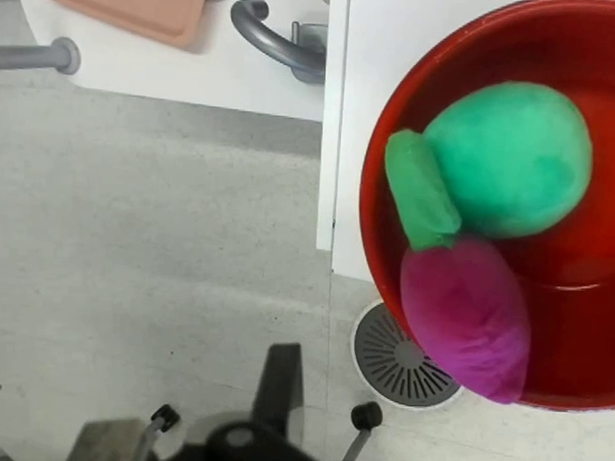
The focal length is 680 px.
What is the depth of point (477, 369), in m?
0.26
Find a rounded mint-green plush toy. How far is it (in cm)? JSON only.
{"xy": [511, 143], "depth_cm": 24.9}
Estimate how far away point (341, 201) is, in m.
0.34
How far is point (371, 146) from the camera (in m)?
0.27
